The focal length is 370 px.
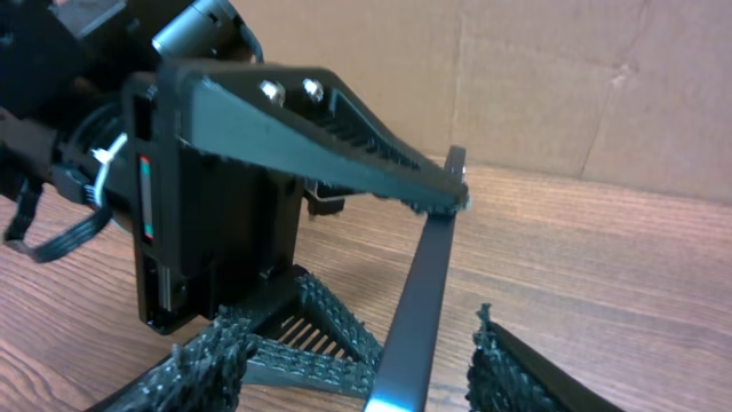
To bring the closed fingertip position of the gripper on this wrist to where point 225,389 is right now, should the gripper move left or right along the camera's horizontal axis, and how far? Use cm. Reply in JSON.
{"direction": "left", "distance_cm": 3.0}

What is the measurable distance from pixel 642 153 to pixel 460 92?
0.189 metres

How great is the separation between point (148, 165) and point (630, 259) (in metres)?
0.374

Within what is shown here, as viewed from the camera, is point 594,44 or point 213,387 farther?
point 594,44

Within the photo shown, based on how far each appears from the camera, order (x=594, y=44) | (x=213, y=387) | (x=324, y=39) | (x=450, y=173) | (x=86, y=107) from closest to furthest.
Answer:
(x=213, y=387) → (x=450, y=173) → (x=86, y=107) → (x=594, y=44) → (x=324, y=39)

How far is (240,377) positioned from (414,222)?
12.11 inches

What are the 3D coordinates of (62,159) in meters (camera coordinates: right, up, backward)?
(-0.123, 0.018, -0.151)

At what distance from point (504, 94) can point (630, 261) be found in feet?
0.644

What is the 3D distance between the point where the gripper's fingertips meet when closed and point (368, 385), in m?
0.051

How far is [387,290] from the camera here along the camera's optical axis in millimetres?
330

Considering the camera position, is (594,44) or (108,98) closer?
(108,98)

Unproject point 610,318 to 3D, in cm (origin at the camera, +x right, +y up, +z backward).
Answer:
(19.4, -8.9, -28.8)

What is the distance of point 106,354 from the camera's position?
315 mm

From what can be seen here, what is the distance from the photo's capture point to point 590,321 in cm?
28.8

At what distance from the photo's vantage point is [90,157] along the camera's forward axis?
0.141m

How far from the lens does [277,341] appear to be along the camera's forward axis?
5.75 inches

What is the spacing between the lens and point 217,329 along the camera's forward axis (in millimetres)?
84

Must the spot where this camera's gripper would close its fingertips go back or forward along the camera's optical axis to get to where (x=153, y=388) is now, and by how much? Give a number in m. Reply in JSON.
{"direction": "back", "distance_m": 0.034}

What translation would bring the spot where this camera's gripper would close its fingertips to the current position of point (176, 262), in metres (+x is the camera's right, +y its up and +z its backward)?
(-0.061, 0.016, -0.027)

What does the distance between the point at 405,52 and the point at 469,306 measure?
0.885ft

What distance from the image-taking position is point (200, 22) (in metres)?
0.185

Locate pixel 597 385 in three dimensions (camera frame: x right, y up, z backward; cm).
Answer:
(16.3, -12.5, -25.5)

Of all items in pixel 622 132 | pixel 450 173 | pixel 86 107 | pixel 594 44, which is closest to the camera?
pixel 450 173

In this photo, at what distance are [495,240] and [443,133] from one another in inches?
6.02

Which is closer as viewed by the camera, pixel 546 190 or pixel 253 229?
pixel 253 229

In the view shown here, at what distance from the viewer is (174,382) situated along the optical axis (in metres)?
0.063

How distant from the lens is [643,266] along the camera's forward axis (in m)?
0.318
